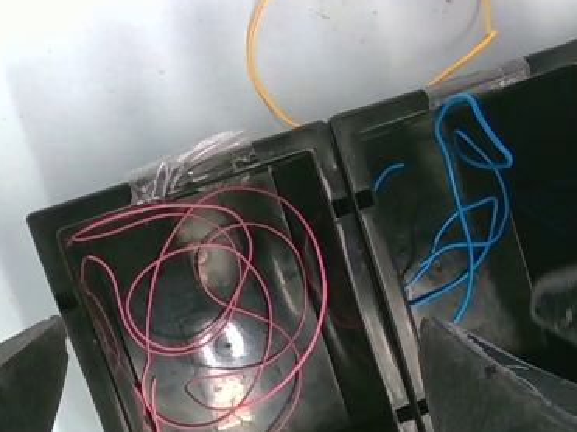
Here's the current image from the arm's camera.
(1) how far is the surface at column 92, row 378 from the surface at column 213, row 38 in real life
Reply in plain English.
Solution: The straight-line distance between the surface at column 213, row 38 and the surface at column 92, row 378 is 17.9 centimetres.
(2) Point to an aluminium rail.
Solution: I can't tell, because I don't see any aluminium rail.
